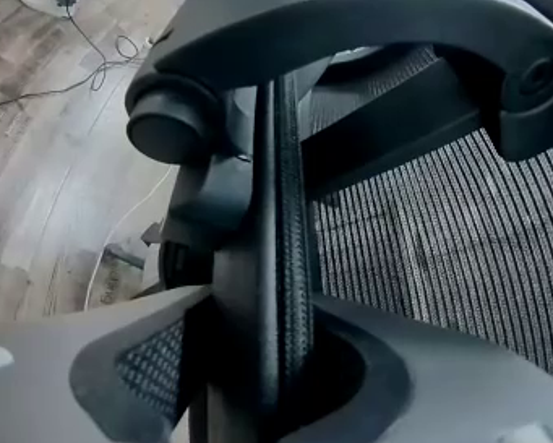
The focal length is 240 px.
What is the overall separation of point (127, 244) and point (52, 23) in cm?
109.5

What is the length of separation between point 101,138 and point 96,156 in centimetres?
8.8

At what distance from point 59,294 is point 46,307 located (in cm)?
6.1

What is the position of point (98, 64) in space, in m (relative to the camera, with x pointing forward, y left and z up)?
(0.814, 0.835, 0.709)

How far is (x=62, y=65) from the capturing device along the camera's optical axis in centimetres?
67.6

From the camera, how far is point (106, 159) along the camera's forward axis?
0.840 m

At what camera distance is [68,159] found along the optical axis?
2.338 feet

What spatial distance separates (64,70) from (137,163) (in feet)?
1.758

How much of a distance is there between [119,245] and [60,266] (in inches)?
9.09

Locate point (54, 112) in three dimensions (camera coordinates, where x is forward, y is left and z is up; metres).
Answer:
(0.662, 0.860, 0.385)

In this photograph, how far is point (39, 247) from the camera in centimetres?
60.9

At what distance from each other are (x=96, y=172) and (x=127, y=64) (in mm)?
632

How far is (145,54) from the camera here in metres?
1.032

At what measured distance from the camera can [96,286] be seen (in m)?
0.751

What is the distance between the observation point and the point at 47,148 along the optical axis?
2.121ft

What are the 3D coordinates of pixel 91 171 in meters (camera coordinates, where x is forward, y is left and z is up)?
(0.785, 0.718, 0.170)

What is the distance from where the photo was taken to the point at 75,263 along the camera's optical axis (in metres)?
0.702

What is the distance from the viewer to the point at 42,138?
2.072ft
